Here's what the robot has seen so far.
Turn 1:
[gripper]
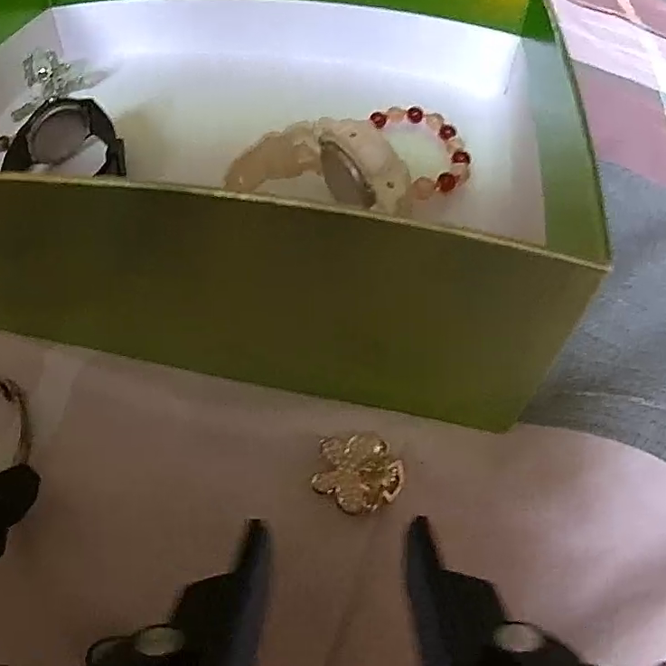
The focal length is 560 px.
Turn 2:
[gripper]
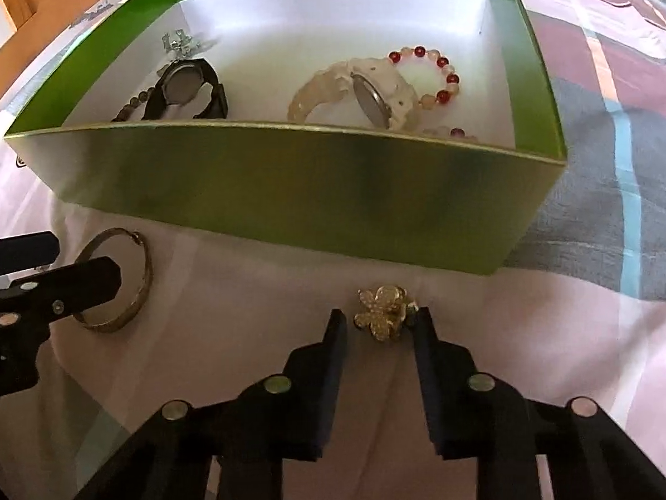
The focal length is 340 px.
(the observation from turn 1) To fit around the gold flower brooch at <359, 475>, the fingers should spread 2.5 cm.
